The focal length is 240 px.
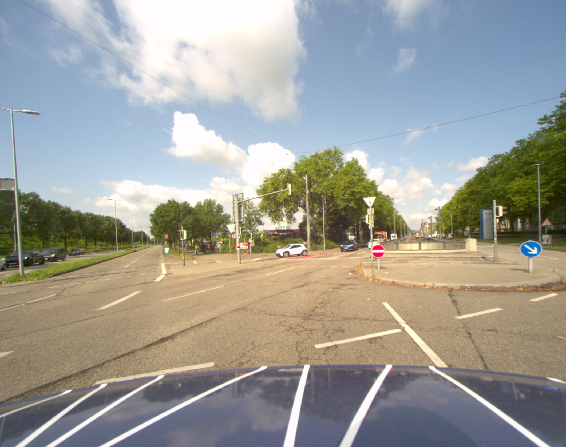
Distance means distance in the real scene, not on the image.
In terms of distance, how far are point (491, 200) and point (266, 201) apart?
44820 millimetres

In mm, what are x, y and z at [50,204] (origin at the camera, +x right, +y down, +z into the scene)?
(-49278, -3640, 58218)

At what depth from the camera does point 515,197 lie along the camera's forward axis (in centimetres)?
3397

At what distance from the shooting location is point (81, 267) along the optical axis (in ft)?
75.7

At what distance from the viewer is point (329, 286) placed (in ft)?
31.4

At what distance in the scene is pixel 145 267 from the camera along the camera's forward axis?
2309cm

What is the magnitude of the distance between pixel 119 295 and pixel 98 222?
87.6 m

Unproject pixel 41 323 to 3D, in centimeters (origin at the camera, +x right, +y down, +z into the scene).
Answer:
(-616, 259, 675)

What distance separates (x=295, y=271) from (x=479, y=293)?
925 centimetres

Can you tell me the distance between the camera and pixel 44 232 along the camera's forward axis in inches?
2079

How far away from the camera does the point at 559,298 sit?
5.81 metres

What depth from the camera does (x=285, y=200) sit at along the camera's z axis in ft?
117

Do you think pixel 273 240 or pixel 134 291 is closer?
pixel 134 291

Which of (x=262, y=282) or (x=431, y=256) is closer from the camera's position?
(x=262, y=282)

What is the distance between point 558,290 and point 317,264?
1257 centimetres

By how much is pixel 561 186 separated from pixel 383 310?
32182 millimetres

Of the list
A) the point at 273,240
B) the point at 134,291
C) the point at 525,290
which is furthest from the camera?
the point at 273,240

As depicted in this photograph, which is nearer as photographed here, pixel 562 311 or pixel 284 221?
pixel 562 311

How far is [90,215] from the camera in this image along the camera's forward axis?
80355 millimetres

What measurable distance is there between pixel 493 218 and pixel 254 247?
43.9 m

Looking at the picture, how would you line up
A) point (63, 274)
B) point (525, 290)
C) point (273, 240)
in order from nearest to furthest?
point (525, 290), point (63, 274), point (273, 240)

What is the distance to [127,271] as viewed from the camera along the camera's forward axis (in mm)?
20091

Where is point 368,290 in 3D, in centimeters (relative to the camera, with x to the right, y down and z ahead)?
(314, 241, 838)
